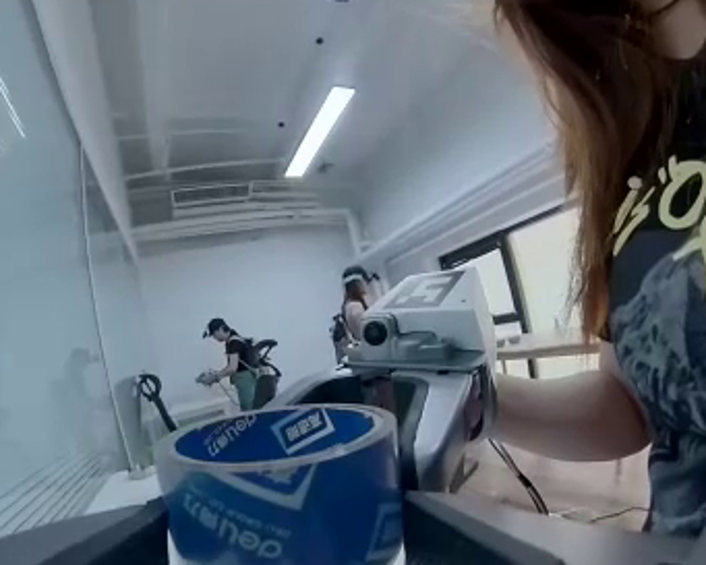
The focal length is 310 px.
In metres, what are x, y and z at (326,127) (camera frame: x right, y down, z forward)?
(-0.183, -1.287, 2.510)

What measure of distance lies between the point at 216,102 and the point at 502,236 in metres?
3.021

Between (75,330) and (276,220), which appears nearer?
(75,330)

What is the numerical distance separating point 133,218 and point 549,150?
4.013m

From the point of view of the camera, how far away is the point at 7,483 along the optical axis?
0.252 m

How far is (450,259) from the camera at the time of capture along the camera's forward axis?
379.1cm

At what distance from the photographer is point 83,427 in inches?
26.18

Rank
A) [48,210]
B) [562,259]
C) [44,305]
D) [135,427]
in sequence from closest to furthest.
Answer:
[44,305]
[48,210]
[135,427]
[562,259]

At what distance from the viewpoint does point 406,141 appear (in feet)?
11.703

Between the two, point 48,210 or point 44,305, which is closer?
point 44,305

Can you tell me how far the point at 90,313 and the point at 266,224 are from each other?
2850mm

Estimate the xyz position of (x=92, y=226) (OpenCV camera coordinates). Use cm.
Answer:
(-134.7, -35.4, 129.9)

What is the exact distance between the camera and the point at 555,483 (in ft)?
5.746

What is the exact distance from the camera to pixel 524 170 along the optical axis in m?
2.317

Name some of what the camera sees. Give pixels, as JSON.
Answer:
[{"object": "tape roll", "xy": [284, 518]}]

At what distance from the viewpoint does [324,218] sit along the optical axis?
4.097 m

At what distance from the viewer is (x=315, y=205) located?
13.018 ft

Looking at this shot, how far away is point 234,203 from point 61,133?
8.175 feet
